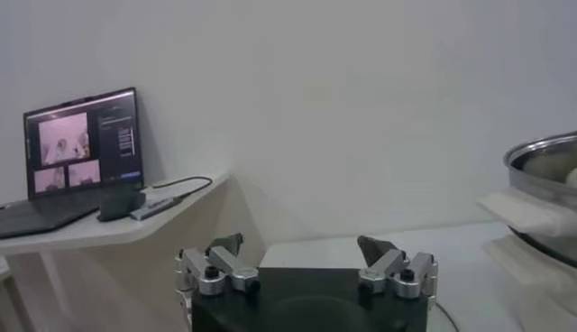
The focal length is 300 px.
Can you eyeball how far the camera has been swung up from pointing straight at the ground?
77 degrees
